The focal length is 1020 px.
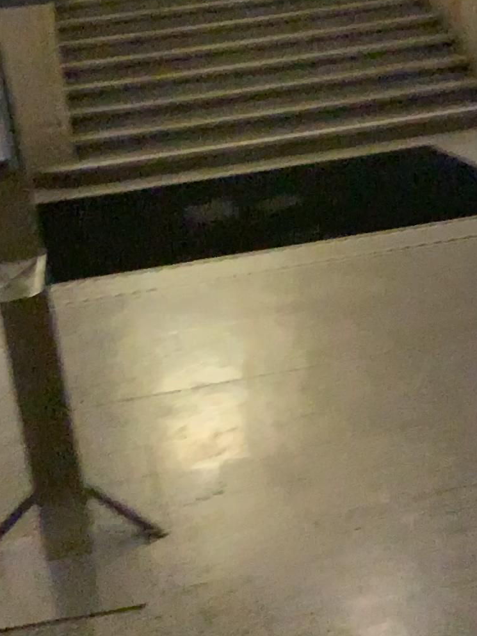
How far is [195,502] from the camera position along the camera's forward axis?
2.89m

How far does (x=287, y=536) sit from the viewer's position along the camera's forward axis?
2.69 metres

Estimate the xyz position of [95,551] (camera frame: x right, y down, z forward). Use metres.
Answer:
(-0.37, 0.60, 2.69)

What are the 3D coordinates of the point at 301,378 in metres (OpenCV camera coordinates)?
(0.22, 0.21, 3.60)

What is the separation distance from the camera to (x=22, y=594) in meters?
2.56

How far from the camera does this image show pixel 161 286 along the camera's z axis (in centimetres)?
469

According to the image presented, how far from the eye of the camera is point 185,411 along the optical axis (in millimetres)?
3446

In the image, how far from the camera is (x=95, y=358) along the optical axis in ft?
13.0

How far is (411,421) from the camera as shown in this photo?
3206mm

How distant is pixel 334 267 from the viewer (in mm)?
4728

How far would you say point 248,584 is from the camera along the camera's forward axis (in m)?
2.51
